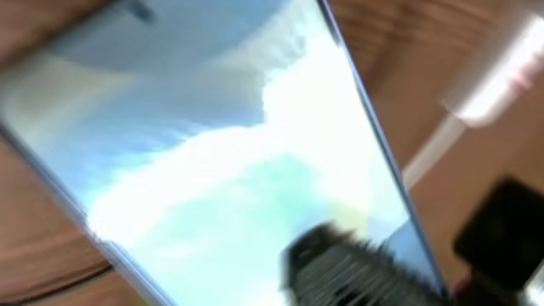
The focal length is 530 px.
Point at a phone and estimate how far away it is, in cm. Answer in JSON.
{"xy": [187, 119], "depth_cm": 12.1}
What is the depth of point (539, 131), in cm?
76.7
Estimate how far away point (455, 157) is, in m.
0.597
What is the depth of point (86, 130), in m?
0.114
